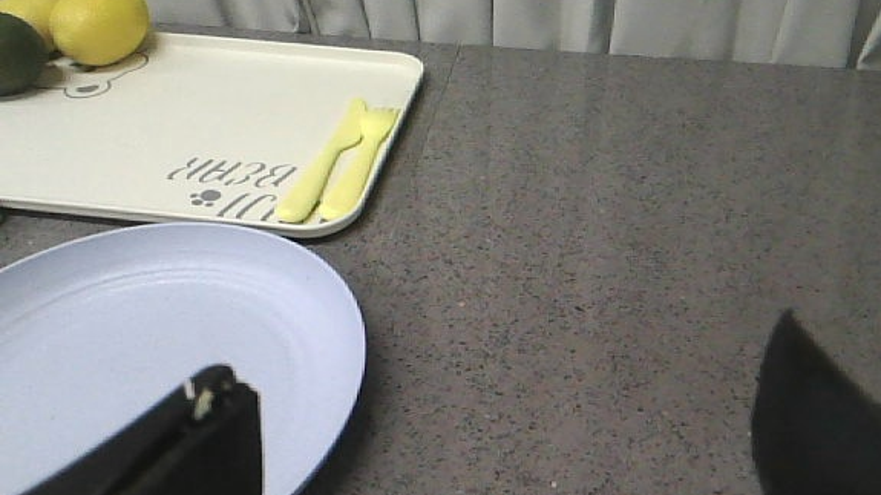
Checking alignment with the plate at pixel (x=114, y=314): does the arm go left or right?
left

Does the TCP fall short of the plate at pixel (x=114, y=314) after 40 centimeters along its heading? Write 1 for yes and 0 for no.
0

